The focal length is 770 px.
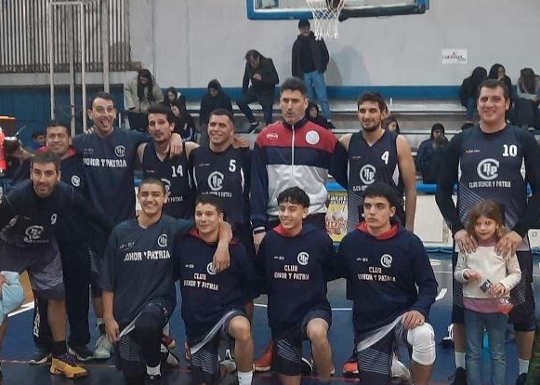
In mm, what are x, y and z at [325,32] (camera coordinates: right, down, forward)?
(1131, -3243, 15731)

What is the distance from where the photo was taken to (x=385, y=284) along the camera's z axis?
16.3 ft

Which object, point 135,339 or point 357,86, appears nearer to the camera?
point 135,339

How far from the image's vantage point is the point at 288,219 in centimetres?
511

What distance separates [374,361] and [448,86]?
11930 mm

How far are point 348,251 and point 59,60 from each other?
1463 cm

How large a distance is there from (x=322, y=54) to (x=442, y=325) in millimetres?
9104

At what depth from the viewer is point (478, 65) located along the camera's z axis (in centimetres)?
1579

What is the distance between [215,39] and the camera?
56.7 ft

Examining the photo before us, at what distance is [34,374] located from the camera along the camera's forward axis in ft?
19.1

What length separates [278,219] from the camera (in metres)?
5.72

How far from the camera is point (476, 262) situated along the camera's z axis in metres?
4.78

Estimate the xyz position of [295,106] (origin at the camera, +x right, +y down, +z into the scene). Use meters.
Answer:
(0.18, -0.61, 5.50)

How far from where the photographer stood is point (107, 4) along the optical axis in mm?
17839

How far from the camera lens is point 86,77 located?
59.0 feet

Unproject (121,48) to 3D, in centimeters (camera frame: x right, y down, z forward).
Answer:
(-338, -326, 1786)

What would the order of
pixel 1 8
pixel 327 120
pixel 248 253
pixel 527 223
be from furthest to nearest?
pixel 1 8, pixel 327 120, pixel 248 253, pixel 527 223

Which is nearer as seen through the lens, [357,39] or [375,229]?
[375,229]

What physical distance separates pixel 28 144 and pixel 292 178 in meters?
14.4

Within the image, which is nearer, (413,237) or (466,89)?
(413,237)

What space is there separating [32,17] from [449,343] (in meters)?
14.8

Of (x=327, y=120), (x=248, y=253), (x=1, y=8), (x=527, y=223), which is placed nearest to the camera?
(x=527, y=223)

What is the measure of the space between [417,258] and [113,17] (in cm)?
1438
